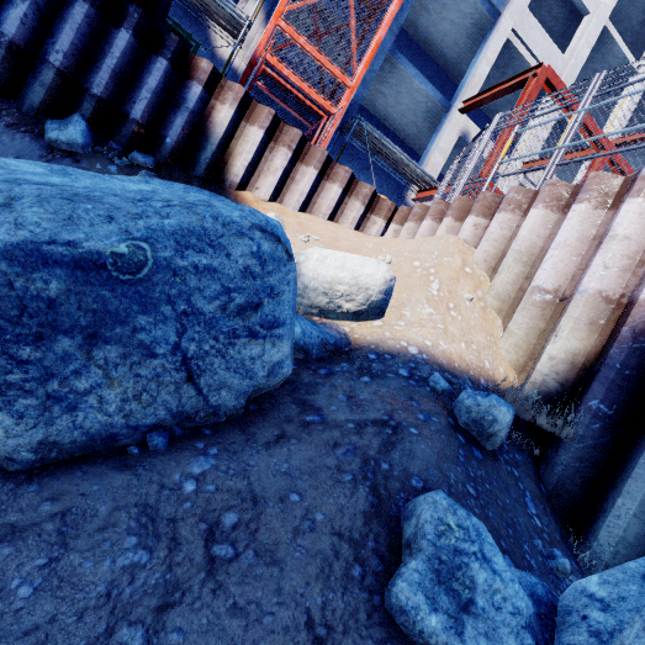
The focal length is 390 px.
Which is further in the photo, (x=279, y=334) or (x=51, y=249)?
(x=279, y=334)

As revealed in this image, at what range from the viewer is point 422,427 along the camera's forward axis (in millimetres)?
2091

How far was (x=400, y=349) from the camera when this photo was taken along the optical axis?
9.91 ft

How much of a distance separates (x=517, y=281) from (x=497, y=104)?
2040 centimetres

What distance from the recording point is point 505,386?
342 centimetres

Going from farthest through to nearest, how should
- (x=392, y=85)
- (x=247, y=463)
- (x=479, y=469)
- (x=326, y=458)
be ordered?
1. (x=392, y=85)
2. (x=479, y=469)
3. (x=326, y=458)
4. (x=247, y=463)

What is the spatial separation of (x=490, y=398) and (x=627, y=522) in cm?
118

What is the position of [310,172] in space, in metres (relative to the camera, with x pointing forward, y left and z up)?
(6.51, 0.19, 2.41)

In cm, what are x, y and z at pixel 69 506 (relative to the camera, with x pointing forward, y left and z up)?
(126, 81, -59)

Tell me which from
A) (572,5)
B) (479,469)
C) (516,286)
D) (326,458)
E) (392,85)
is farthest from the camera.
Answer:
(572,5)

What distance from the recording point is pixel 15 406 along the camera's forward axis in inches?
50.0

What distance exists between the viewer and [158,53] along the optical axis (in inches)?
218

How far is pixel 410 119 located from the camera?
18009 mm

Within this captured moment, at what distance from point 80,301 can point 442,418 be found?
189 centimetres

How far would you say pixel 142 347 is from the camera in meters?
1.49

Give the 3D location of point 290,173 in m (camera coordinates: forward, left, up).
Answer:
(6.51, 0.51, 2.39)

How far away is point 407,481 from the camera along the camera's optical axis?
1.67 metres

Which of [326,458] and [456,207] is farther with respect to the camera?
[456,207]

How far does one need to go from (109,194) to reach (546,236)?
4.13 m

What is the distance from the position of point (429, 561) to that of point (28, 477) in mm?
1359

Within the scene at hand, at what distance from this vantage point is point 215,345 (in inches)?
66.1

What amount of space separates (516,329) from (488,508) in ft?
7.66
